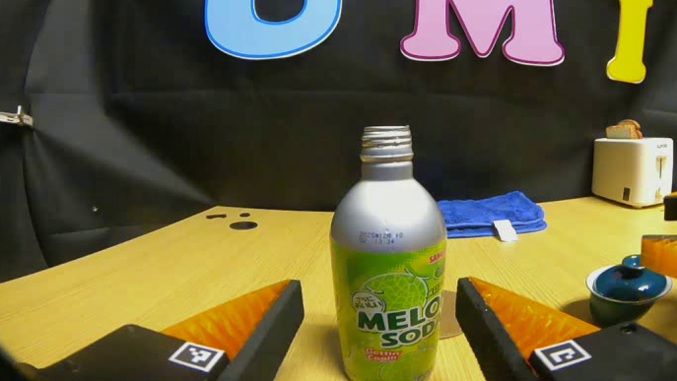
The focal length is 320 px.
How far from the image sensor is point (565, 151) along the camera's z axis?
20.21 inches

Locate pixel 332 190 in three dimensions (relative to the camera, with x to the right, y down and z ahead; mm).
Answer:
(-11, 0, 580)

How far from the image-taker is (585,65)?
443mm

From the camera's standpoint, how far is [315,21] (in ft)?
1.500

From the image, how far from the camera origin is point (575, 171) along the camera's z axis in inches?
20.66

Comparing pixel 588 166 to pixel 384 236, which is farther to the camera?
pixel 588 166

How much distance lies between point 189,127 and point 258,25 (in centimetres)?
25.4

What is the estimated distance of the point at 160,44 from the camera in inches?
19.78

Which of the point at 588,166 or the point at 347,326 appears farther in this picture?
the point at 588,166

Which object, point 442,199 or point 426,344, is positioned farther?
point 442,199

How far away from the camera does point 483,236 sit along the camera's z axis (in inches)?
17.81

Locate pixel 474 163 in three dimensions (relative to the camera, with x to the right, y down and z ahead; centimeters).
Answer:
(24.5, -4.9, 53.1)

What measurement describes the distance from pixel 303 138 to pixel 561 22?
57.4cm

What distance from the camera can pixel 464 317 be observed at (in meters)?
0.131

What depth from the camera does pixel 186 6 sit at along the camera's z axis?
0.473 meters

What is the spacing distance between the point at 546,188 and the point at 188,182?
2.389 feet

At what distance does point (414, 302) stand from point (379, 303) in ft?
0.060
